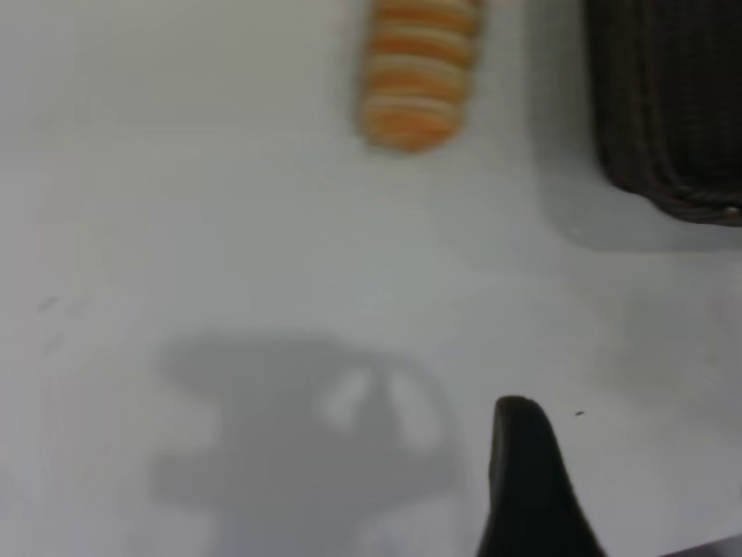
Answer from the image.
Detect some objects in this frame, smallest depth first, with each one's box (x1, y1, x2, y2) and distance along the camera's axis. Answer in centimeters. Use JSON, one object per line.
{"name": "orange striped bread", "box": [361, 0, 479, 152], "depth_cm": 37.9}
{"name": "dark brown woven basket", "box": [585, 0, 742, 226], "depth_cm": 42.2}

